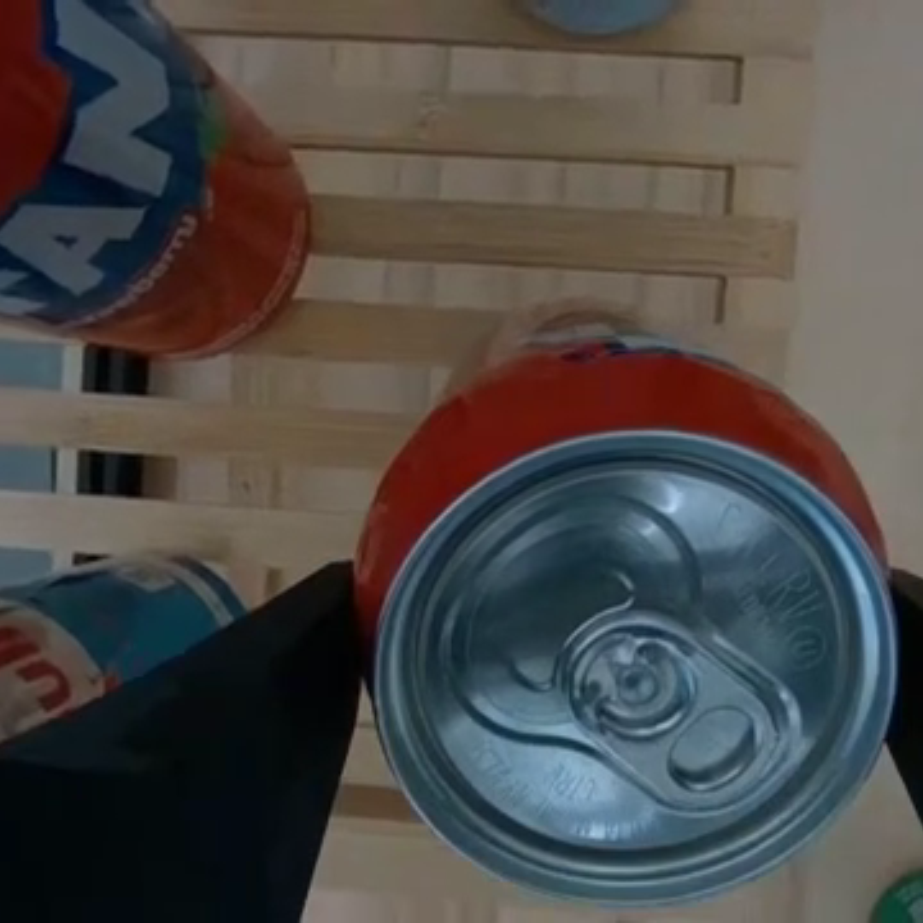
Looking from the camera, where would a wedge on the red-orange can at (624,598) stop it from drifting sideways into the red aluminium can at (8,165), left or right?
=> left
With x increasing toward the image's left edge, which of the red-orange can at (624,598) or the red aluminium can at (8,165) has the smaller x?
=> the red-orange can
